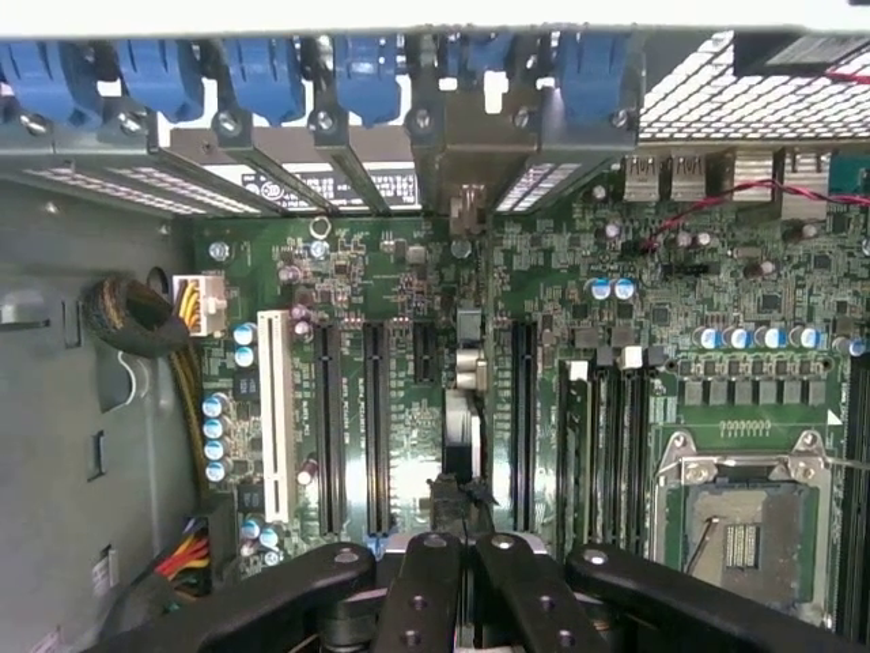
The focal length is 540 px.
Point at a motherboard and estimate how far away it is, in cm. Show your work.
Pixel: (647, 400)
Opposite edges: (204, 374), (847, 417)
Span in the image = sqrt((847 - 204)^2 + (417 - 374)^2) = 644 px
Actual span ≈ 27.2 cm
Distance = focal length * actual span / span in the image = 540 * 27.2 / 644 = 22.8 cm
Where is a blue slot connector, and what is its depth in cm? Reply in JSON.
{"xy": [161, 74], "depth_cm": 9.7}
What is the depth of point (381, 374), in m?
0.224
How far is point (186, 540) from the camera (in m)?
0.201
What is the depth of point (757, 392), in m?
0.222
